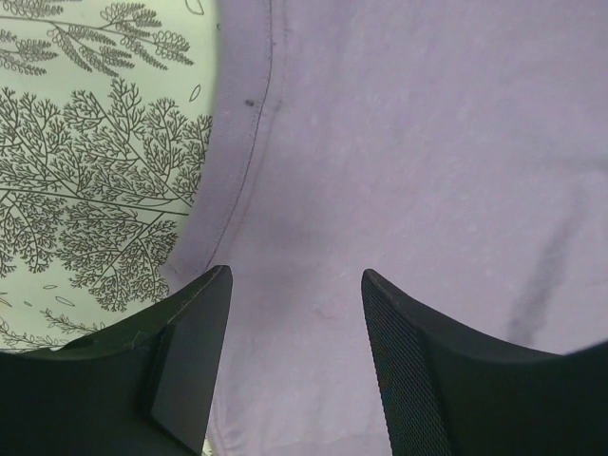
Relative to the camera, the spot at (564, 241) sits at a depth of 213 mm.
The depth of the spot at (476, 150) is 180 mm.
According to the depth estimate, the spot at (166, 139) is 155 mm from the camera.
